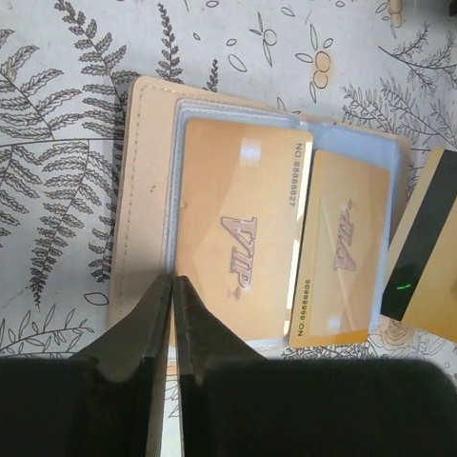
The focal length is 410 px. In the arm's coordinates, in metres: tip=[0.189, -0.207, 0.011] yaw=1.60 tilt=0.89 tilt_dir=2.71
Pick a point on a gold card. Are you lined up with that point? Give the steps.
Gold card: at (246, 161)
Going straight down, the gripper lands at: (163, 280)
Error right in the picture ≈ 0.029 m
Error up in the picture ≈ 0.045 m
Picture right, in the arm's axes = (cos(yaw), sin(yaw)) = (cos(1.60), sin(1.60)) = (-0.029, 1.000)
Picture up, in the arm's axes = (-sin(yaw), cos(yaw)) = (-1.000, -0.029)
Move = error right · picture right + error up · picture up = 0.029 · (-0.029, 1.000) + 0.045 · (-1.000, -0.029) = (-0.046, 0.028) m
Goal = tip + move = (0.189, -0.207) + (-0.046, 0.028) = (0.143, -0.179) m
Distance to move = √((-0.046)² + 0.028²) = 0.054 m
Lined up (within 0.02 m)? 0.054 ≥ 0.02, so no
